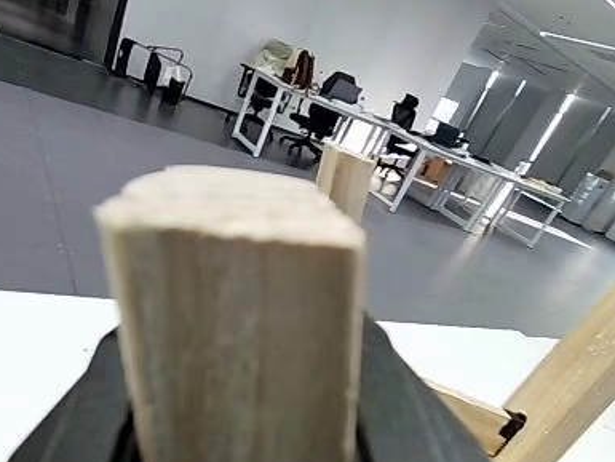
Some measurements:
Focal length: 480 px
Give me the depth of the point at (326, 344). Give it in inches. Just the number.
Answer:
2.1
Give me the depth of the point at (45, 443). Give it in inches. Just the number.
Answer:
2.2
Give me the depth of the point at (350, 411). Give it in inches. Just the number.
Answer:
2.2
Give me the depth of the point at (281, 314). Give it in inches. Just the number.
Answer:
2.1
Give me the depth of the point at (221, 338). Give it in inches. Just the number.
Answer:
2.0
